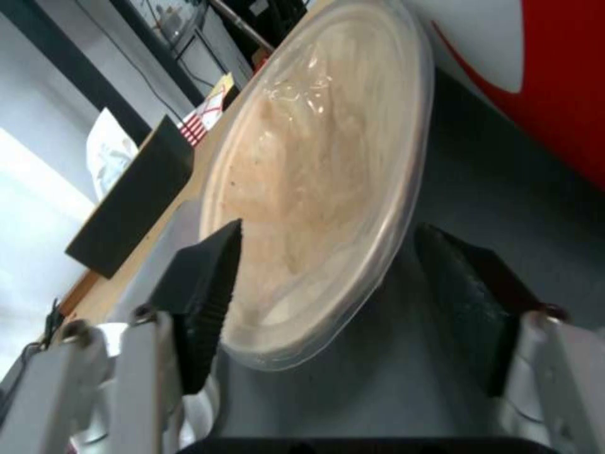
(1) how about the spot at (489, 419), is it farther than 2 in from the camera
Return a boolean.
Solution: True
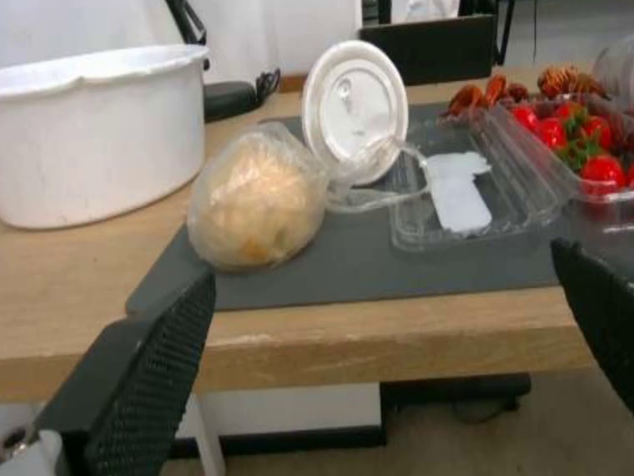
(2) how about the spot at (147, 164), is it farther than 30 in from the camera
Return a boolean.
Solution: False
